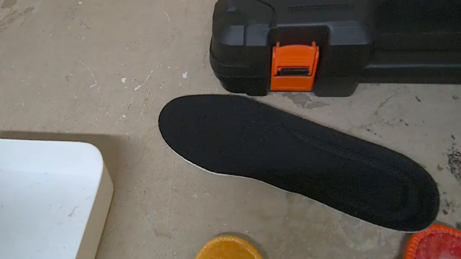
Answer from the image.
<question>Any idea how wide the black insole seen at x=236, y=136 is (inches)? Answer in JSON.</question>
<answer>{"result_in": 2.5}</answer>
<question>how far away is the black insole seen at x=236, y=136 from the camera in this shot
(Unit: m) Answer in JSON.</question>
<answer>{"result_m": 0.274}</answer>
